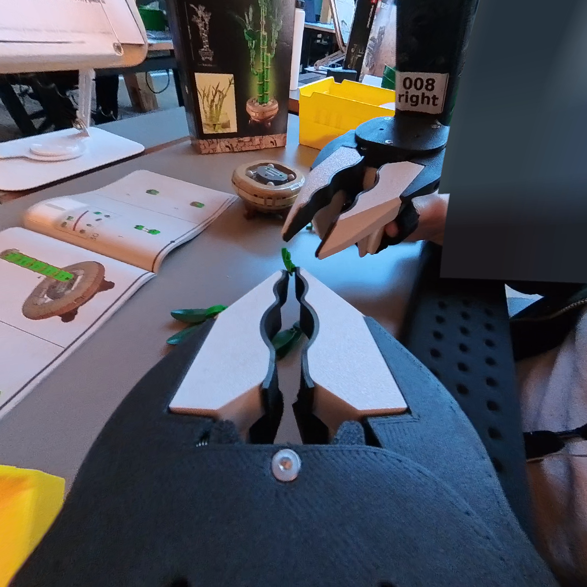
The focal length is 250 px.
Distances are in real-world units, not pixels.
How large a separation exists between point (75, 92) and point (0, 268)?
2.144 metres

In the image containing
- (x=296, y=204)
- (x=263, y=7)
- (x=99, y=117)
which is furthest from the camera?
(x=99, y=117)

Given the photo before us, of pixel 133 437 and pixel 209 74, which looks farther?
pixel 209 74

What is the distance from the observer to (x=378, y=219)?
157 mm

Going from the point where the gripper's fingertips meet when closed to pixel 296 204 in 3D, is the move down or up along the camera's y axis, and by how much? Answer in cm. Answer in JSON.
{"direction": "up", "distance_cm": 4.6}

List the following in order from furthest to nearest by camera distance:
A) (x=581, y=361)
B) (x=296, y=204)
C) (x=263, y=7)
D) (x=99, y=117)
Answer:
(x=99, y=117)
(x=263, y=7)
(x=581, y=361)
(x=296, y=204)

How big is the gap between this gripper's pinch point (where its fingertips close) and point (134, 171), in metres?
0.407

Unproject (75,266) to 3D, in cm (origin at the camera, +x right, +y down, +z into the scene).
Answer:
(-22.5, -2.8, 25.4)

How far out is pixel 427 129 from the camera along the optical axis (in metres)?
0.195

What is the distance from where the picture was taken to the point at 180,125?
1.878 ft

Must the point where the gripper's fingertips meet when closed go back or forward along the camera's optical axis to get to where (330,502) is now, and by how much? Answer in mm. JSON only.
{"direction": "back", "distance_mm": 108}

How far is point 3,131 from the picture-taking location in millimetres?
2014

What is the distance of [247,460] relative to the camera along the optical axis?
0.051 meters

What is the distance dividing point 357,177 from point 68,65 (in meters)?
0.414

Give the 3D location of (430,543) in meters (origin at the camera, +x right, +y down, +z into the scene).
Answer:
(0.023, 0.041, 0.041)

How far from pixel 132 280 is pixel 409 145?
277 mm

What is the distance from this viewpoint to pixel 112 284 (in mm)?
245

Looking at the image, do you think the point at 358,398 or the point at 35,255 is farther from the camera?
the point at 35,255

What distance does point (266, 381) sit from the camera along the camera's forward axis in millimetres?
72

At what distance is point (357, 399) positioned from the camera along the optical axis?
0.066 metres

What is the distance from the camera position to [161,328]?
0.225 metres

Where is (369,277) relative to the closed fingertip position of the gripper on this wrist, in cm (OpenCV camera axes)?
(9.4, -0.5, 15.0)

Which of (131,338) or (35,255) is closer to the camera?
(131,338)

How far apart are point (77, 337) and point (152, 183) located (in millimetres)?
278

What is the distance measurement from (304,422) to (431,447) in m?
0.146

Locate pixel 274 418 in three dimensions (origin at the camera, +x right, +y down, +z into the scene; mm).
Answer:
(-15, 94, 186)

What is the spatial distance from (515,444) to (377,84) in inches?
50.61
